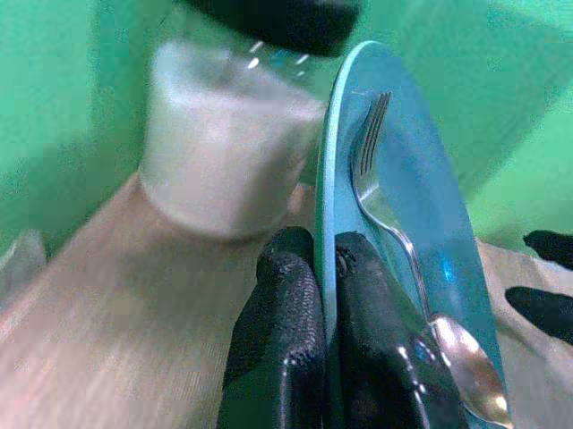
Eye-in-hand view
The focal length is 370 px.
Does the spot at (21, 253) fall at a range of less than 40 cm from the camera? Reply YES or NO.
YES
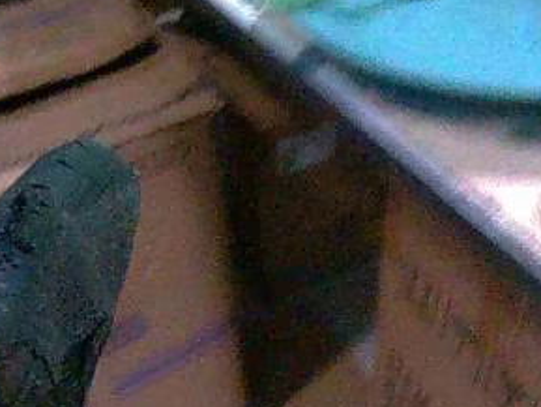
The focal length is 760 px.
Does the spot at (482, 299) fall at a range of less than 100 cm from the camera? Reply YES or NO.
YES
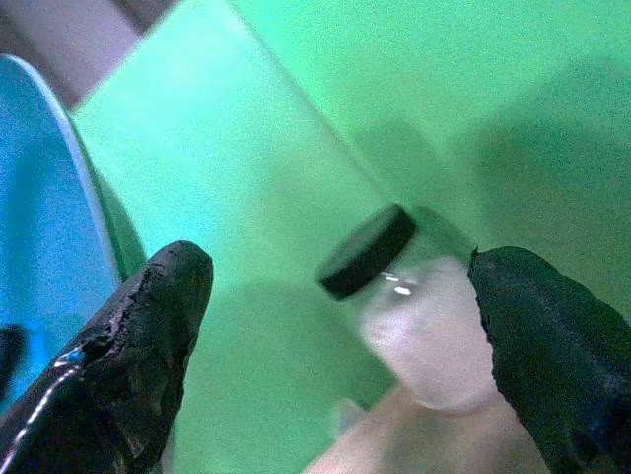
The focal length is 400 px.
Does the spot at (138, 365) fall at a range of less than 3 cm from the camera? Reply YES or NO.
NO
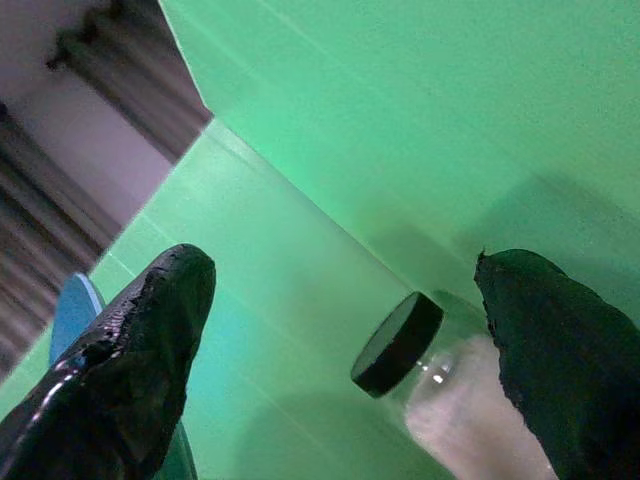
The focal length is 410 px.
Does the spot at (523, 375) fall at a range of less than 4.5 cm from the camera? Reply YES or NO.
NO
